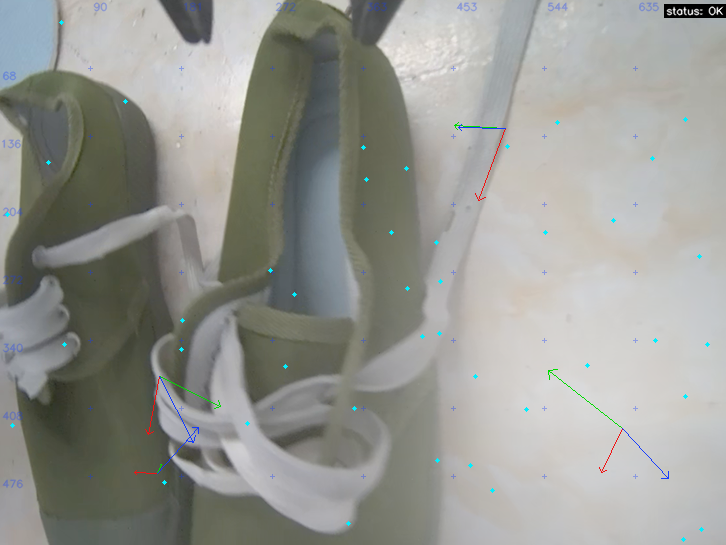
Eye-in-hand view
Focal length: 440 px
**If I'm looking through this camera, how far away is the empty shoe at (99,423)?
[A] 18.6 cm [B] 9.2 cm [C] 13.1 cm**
A

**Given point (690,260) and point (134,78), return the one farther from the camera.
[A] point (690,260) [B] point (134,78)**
B

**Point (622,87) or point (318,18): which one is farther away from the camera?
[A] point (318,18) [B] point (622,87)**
B

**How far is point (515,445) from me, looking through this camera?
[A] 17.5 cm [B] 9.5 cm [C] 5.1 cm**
A

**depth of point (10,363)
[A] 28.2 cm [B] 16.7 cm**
B

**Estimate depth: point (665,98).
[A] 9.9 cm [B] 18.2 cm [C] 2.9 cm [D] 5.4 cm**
B

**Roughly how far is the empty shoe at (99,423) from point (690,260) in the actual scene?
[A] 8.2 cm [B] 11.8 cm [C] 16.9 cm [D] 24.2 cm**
D

